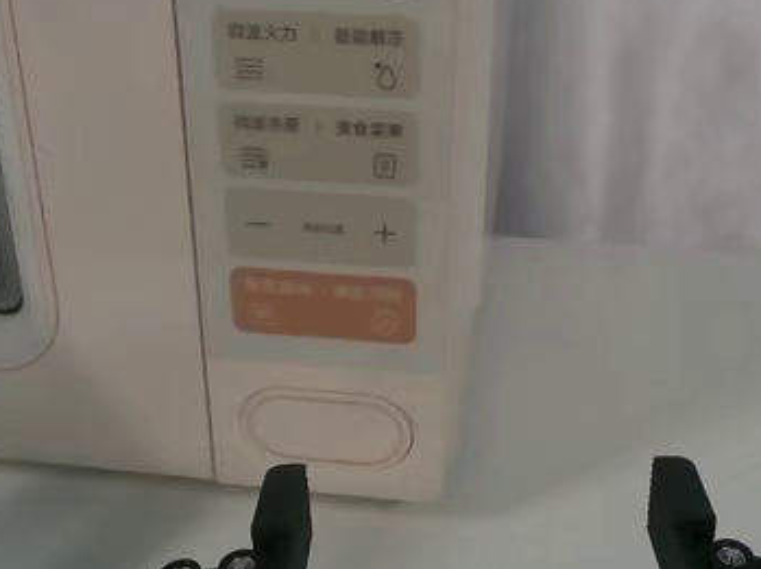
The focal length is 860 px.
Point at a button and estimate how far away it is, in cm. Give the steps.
Pixel: (293, 424)
Edges: (242, 419), (411, 435)
Span in pixels = √((411 − 242)² + (435 − 419)²) = 170 px
Real span ≈ 5.8 cm
Distance = focal length × real span / span in pixels = 860 × 5.8 / 170 = 29.3 cm
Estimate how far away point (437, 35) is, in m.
0.235
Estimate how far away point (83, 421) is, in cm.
30.0
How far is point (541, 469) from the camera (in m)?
0.333
